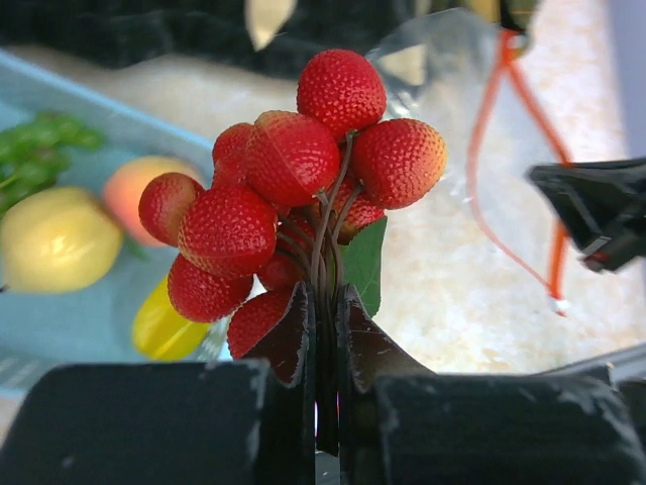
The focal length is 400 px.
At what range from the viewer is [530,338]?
55.4 cm

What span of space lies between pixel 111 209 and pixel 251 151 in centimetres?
21.5

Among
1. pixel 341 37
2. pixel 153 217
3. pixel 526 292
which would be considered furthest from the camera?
pixel 526 292

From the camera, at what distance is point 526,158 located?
0.588 m

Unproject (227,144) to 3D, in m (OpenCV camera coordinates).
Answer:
(-0.043, -0.042, 0.168)

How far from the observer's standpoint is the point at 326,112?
0.148 meters

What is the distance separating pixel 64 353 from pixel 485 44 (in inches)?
20.54

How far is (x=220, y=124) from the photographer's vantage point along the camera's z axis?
1.322 feet

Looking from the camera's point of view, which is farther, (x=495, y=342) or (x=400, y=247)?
(x=495, y=342)

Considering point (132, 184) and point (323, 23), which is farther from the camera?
point (323, 23)

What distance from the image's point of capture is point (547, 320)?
571 mm

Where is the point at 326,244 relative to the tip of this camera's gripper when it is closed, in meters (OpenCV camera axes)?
(-0.002, -0.019, 0.001)

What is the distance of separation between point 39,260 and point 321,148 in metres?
0.245

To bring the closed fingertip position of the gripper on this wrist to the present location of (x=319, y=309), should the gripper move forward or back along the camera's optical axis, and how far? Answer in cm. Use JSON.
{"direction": "back", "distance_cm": 2.9}

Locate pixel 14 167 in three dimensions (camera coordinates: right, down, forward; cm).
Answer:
(-23.8, -5.7, 29.6)

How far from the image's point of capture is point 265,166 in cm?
13.8

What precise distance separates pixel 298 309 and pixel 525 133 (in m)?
0.596

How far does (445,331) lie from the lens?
494mm

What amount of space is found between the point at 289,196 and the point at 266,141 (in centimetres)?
2.0

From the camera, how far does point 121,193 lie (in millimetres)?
300

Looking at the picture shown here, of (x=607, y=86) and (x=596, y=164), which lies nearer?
(x=596, y=164)

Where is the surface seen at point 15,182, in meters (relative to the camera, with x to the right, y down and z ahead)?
(-0.236, -0.046, 0.295)

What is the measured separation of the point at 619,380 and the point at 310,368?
29.52 inches

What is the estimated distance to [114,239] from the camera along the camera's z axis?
30.9 cm

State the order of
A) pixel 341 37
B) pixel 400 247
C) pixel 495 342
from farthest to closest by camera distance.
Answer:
pixel 495 342 → pixel 400 247 → pixel 341 37

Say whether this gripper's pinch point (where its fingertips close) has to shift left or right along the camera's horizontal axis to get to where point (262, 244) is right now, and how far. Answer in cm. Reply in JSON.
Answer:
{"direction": "left", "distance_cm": 2.5}

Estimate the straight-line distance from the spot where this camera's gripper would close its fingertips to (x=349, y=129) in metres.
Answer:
0.063
